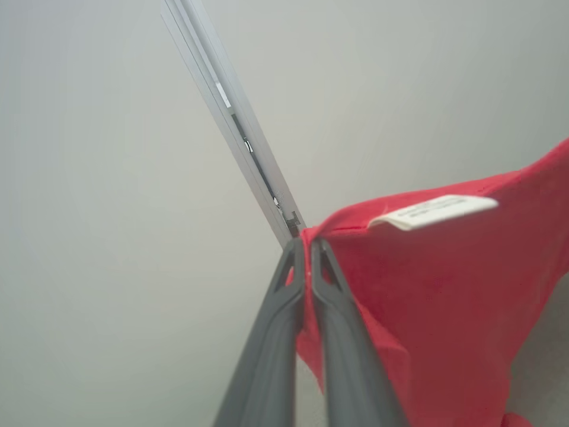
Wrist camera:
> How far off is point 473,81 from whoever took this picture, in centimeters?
Roughly 66 centimeters
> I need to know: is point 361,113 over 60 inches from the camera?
No
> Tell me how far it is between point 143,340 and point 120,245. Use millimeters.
Roughly 199 millimeters
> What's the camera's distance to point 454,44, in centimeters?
Roughly 63 centimeters
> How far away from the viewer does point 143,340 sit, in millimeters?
Roughly 609 millimeters
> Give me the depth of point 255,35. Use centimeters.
Roughly 56 centimeters
